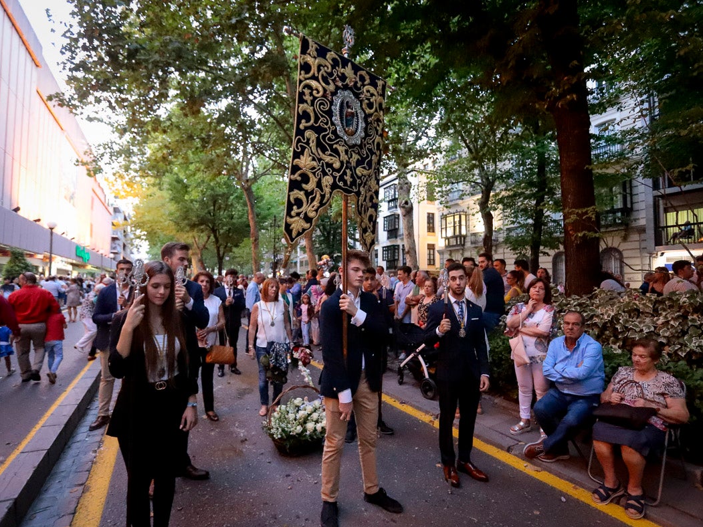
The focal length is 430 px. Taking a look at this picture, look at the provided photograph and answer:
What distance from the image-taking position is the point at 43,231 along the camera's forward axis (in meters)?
28.5

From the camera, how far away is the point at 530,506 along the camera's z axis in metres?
3.44

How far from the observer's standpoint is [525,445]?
4535 millimetres

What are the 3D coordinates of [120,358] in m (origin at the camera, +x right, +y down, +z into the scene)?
(-1.45, 0.60, 2.71)

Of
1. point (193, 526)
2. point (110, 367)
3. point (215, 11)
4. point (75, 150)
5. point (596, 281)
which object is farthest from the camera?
point (75, 150)

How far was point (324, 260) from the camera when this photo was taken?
7.28 metres

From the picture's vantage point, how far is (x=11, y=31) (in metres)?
22.2

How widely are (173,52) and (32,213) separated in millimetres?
22810

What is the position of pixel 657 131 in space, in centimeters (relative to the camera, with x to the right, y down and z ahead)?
(572, -247, 796)

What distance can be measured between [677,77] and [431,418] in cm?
749

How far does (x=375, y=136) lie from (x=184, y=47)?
835 centimetres

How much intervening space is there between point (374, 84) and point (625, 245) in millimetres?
25254

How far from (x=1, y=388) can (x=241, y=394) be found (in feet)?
13.5

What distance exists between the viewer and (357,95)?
12.9 ft

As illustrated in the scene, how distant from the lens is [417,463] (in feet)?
14.1

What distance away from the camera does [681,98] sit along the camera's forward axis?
319 inches

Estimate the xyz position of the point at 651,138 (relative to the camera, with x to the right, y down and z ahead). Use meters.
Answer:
(4.92, -2.05, 6.98)

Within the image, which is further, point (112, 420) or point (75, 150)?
point (75, 150)

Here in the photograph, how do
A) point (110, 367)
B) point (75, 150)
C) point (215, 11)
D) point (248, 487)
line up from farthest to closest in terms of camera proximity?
1. point (75, 150)
2. point (215, 11)
3. point (248, 487)
4. point (110, 367)

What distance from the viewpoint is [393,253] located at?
149 feet

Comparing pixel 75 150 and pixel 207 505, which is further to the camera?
pixel 75 150

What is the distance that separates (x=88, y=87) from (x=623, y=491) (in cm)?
1245

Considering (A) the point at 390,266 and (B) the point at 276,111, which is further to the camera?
(A) the point at 390,266
